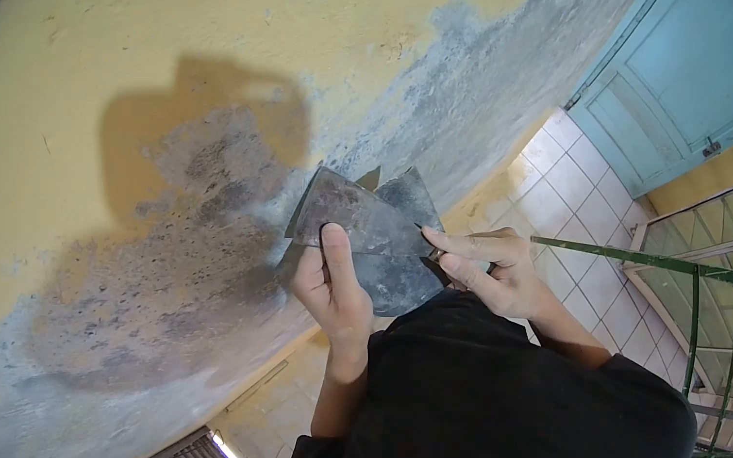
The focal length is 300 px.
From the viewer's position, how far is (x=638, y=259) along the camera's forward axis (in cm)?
66.6

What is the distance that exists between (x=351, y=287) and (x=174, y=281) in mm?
143

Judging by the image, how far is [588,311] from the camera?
134.8 cm

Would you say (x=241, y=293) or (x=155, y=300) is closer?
(x=155, y=300)

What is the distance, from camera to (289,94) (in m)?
0.134

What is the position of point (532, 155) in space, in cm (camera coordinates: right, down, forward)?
(98.5, -45.9, 155.9)

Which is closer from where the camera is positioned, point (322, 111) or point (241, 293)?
point (322, 111)

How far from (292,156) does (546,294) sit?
0.890 feet

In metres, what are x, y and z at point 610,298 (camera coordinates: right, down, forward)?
(1.475, 0.387, 1.321)

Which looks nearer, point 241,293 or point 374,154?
point 374,154

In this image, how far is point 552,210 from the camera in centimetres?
147.4

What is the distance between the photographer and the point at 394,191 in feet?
0.812

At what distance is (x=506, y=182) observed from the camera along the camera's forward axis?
153.3cm

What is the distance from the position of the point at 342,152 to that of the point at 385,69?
75 millimetres

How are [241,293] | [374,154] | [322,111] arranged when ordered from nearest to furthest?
[322,111] → [374,154] → [241,293]

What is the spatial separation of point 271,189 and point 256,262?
101 mm

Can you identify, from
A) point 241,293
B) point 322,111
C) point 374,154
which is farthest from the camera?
point 241,293

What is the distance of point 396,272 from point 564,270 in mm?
1558

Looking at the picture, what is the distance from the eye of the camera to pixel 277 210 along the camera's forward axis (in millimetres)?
220

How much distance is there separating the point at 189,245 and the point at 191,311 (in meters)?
0.101

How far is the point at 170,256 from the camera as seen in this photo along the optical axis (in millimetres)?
157

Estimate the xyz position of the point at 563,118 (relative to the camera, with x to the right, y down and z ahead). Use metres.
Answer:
(1.350, -0.802, 1.643)

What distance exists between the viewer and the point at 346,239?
9.38 inches
